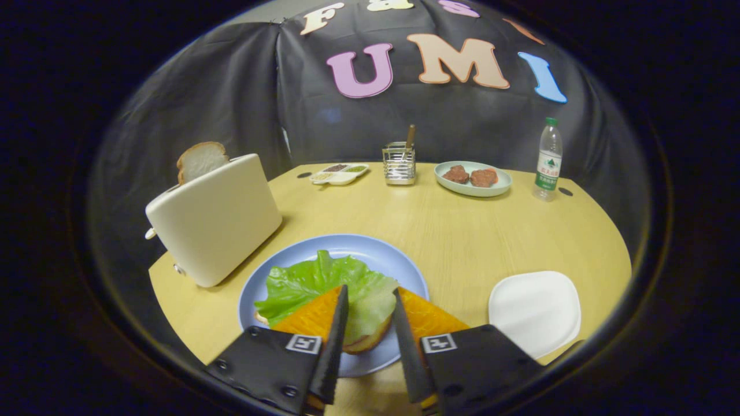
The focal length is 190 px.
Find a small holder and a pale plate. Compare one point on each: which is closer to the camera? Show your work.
Small holder: at (399, 155), depth ≈ 45.5 cm
Pale plate: at (386, 260), depth ≈ 22.3 cm
Depths: 22.3 < 45.5
Answer: pale plate
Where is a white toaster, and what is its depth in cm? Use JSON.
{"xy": [214, 217], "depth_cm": 19.7}
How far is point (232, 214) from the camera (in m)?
0.229
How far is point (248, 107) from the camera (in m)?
0.567
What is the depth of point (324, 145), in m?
0.832
